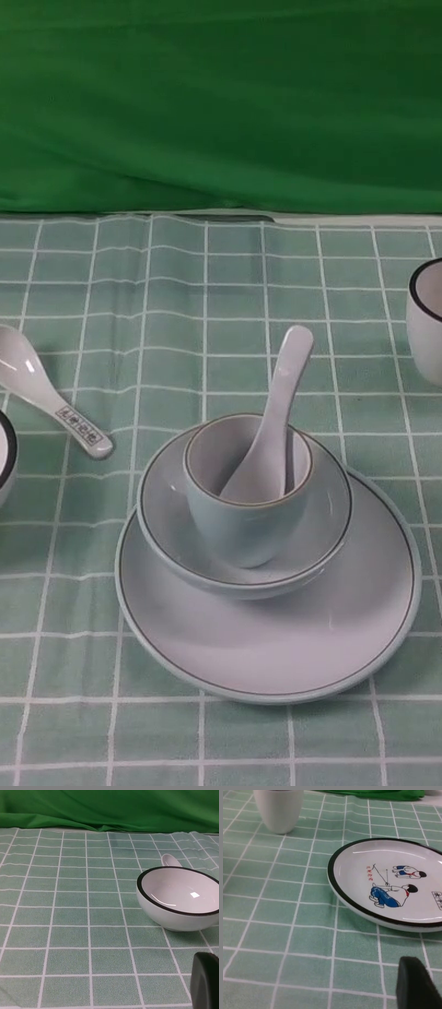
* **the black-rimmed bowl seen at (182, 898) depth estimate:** 37.8 cm
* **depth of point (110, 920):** 36.7 cm
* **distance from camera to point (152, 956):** 31.9 cm
